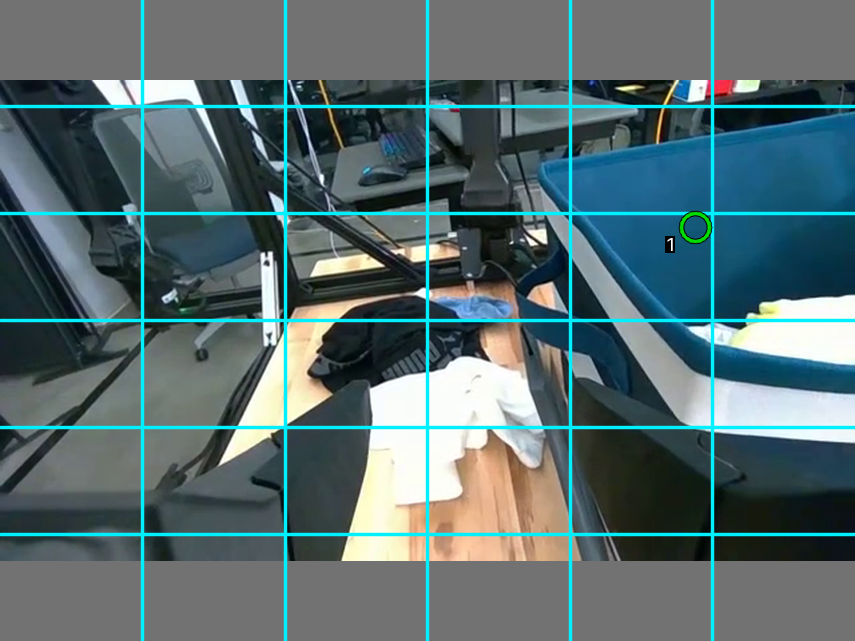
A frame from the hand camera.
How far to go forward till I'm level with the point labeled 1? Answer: 12.0 inches.
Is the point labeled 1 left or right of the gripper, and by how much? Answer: Right: 8.9 inches.
